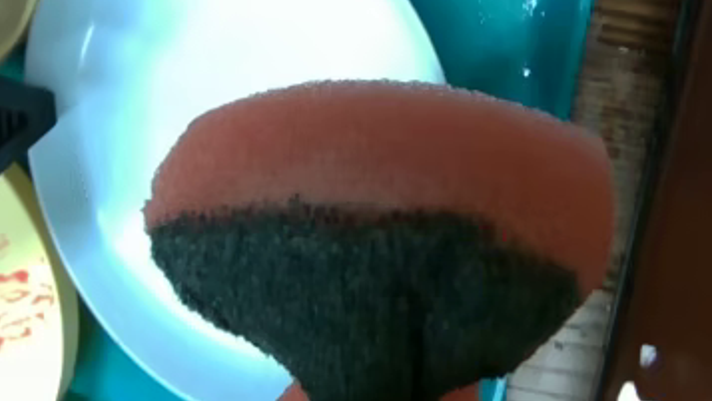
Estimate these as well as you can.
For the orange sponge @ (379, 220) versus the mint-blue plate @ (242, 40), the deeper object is the mint-blue plate.
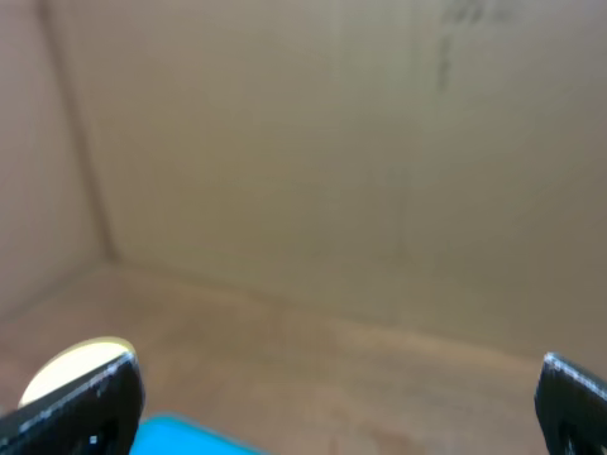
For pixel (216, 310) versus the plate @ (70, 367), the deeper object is pixel (216, 310).
